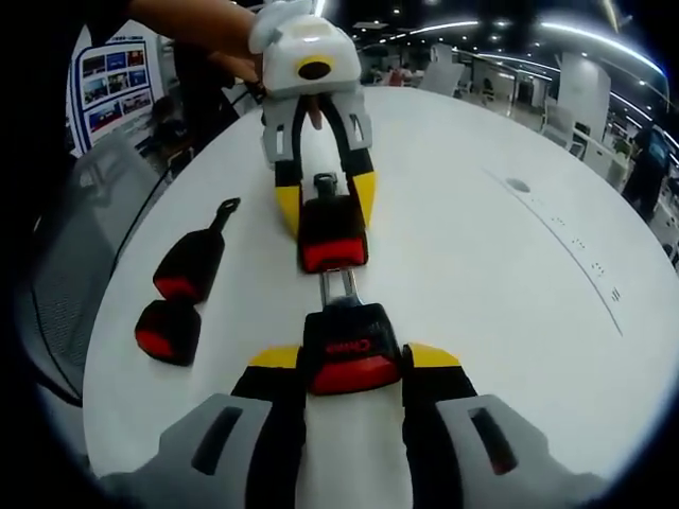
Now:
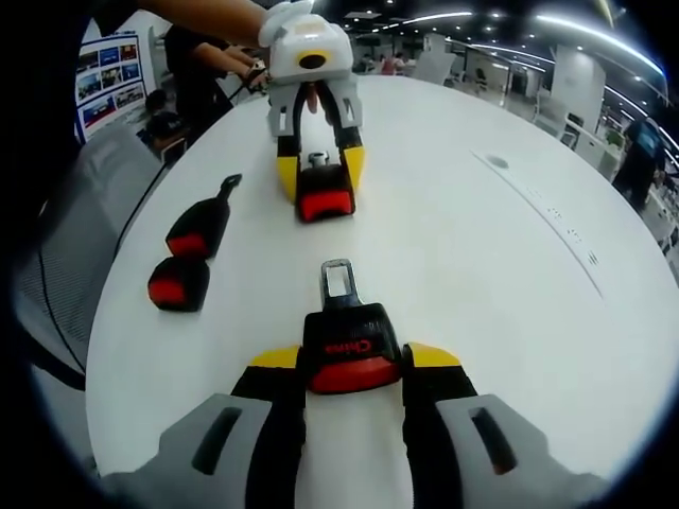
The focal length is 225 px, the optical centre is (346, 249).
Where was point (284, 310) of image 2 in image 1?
hidden
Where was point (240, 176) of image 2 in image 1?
[238, 200]
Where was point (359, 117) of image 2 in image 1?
[368, 136]
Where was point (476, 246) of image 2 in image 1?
[503, 295]
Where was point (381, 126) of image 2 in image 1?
[393, 144]
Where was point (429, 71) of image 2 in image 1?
[437, 82]
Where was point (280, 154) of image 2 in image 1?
[278, 184]
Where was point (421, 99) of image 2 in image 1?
[432, 112]
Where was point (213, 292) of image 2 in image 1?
[205, 344]
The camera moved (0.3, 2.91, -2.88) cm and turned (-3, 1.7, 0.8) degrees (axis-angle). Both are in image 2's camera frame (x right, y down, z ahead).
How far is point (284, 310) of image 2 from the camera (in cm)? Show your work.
Same point in image 1: hidden, so can't triangulate
Depth by eye ≈ 14.7 cm
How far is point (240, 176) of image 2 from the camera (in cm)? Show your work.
Same point in image 1: (238, 200)
Lens distortion: too large to triangulate
Depth by eye ≈ 27.9 cm
